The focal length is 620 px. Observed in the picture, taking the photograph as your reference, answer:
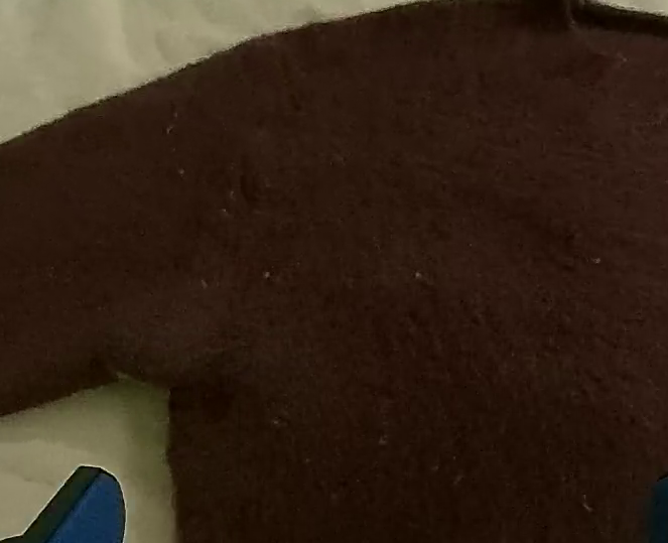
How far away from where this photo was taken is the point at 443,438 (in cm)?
21.5

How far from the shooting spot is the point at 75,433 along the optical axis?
24.3cm

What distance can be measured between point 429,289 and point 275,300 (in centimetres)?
6.1

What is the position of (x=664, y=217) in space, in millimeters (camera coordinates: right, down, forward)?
(143, -25, 241)

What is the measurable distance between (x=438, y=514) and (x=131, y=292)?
153 millimetres

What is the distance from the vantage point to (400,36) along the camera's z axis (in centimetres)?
29.4

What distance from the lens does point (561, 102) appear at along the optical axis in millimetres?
270

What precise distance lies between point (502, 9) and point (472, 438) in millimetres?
216

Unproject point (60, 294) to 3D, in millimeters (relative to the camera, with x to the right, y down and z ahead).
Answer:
(-123, 10, 260)

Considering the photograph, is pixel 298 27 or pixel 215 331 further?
pixel 298 27

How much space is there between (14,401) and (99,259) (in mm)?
76

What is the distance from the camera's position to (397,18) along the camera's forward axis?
0.299 metres

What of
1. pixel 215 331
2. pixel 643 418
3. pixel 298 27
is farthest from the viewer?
pixel 298 27

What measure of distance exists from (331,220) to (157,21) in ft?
0.637

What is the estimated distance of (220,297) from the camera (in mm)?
247

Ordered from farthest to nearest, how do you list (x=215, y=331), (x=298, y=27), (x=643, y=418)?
(x=298, y=27)
(x=215, y=331)
(x=643, y=418)

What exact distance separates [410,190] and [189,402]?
0.125 m

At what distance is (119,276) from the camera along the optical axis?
0.258 m

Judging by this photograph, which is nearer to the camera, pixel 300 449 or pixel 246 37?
pixel 300 449

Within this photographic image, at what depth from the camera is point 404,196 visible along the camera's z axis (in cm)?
25.8

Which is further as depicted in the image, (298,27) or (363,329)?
(298,27)

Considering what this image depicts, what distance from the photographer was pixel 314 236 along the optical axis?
0.835ft

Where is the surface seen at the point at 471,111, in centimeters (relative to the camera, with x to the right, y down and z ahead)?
(6.2, -7.4, 27.2)
